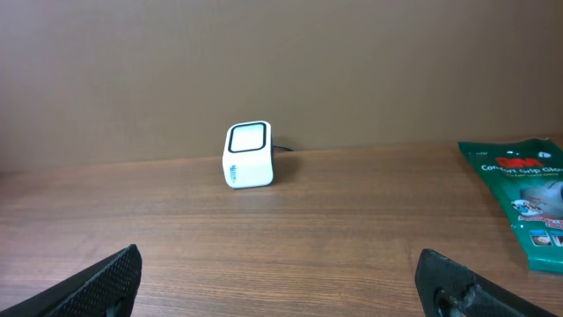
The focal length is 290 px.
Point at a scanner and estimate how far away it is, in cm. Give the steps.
Location: (248, 154)
Endpoints: (223, 155), (272, 153)
Apparent size = √((272 - 223)² + (155 - 153)²) = 49 px
Actual size ≈ 9.0 cm
Distance = focal length · actual size / apparent size = 290 · 9.0 / 49 = 53.3 cm
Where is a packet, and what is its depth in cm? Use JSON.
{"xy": [526, 191], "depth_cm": 37.5}
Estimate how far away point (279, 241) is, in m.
0.38
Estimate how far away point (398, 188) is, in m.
0.45
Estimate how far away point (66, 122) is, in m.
0.72
